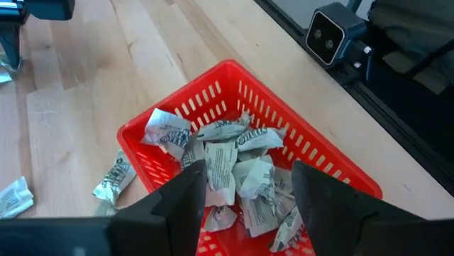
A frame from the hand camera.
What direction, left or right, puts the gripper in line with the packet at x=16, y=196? left
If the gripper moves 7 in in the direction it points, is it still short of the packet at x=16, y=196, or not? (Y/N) N
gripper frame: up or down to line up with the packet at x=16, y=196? down
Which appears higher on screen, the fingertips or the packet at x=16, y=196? the fingertips
